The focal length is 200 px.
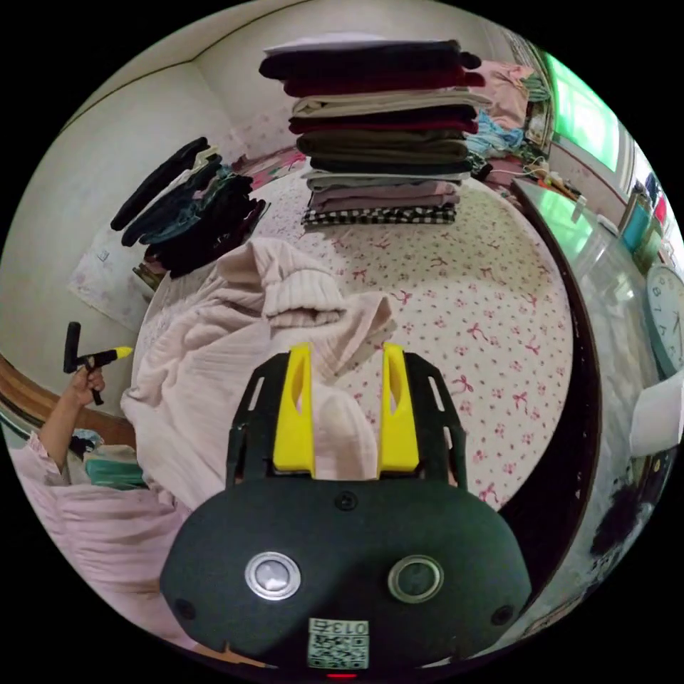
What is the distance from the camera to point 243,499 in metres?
0.043

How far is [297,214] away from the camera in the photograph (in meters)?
0.509

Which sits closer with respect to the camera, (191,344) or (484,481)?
(484,481)

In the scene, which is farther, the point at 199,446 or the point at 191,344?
the point at 191,344

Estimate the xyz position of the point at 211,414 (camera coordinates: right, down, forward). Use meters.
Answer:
(-0.233, 0.120, 0.301)

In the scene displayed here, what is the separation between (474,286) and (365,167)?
30.6cm

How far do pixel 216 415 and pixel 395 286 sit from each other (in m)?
0.383

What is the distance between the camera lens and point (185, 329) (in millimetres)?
397

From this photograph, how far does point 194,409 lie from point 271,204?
71.7 cm

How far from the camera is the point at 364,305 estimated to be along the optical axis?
267mm

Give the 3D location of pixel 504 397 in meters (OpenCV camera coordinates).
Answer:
(0.218, 0.068, 0.211)

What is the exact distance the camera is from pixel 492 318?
25.7cm

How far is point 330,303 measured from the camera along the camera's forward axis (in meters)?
0.253

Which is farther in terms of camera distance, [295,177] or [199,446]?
[295,177]

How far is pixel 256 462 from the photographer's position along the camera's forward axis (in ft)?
0.191

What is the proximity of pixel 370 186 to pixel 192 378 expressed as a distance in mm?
552

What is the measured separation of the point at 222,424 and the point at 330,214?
19.27 inches

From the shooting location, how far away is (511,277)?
273 mm

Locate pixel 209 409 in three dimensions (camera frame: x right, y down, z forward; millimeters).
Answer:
(-241, 113, 306)

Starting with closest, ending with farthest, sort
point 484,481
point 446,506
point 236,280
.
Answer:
point 446,506
point 484,481
point 236,280

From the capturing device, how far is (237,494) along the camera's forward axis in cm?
4.4

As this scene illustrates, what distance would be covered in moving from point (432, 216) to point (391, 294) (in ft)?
0.766

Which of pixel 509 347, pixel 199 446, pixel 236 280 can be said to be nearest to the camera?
pixel 509 347
